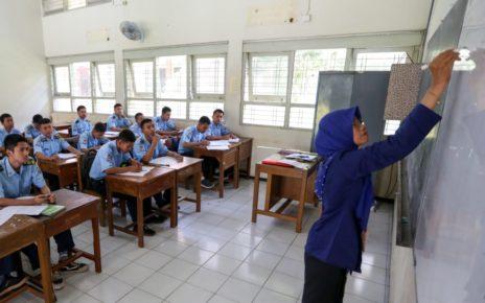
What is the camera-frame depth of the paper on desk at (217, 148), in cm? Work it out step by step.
Edge pixels: (206, 148), (229, 148)
True span across the view ≈ 33.3 cm
Apparent span = 229 - 206 = 23 px
Focal length ≈ 280 px
Depth = focal length × true span / apparent span = 280 × 33.3 / 23 = 405.4 cm
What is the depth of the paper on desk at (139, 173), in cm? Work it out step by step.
Edge pixels: (119, 174), (154, 167)
True span across the view ≈ 35.4 cm
Apparent span = √((154 - 119)² + (174 - 167)²) = 36 px
Depth = focal length × true span / apparent span = 280 × 35.4 / 36 = 275.3 cm
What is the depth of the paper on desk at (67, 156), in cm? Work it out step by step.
Edge pixels: (58, 155), (76, 155)
True span across the view ≈ 23.2 cm
Apparent span = 76 - 58 = 18 px
Depth = focal length × true span / apparent span = 280 × 23.2 / 18 = 360.9 cm
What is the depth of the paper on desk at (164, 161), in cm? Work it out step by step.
Edge pixels: (151, 160), (179, 162)
True span across the view ≈ 33.0 cm
Apparent span = √((179 - 151)² + (162 - 160)²) = 28 px
Depth = focal length × true span / apparent span = 280 × 33.0 / 28 = 330.0 cm
